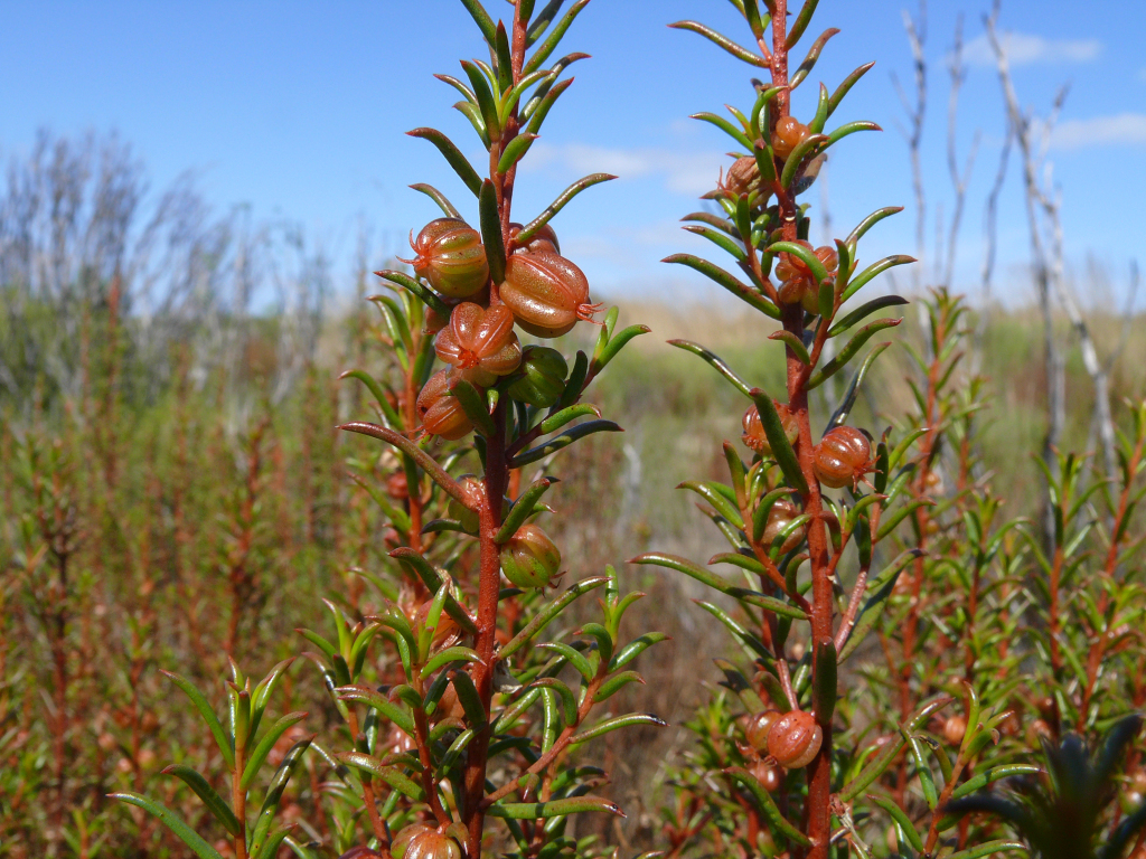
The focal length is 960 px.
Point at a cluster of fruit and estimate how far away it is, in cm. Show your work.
Position in the image: (496, 345)
Edges: (472, 228), (517, 585)
Size in pixels = sqrt((517 - 472)^2 + (585 - 228)^2) = 360 px
Actual size ≈ 2.5 cm
Depth = focal length * actual size / size in pixels = 960 * 2.5 / 360 = 6.7 cm
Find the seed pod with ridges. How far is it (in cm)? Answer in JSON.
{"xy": [545, 293], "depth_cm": 6.5}
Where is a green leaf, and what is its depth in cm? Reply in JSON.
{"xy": [553, 808], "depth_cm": 6.7}
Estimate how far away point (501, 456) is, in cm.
6.9
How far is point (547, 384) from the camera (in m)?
0.067
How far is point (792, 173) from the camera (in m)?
0.078
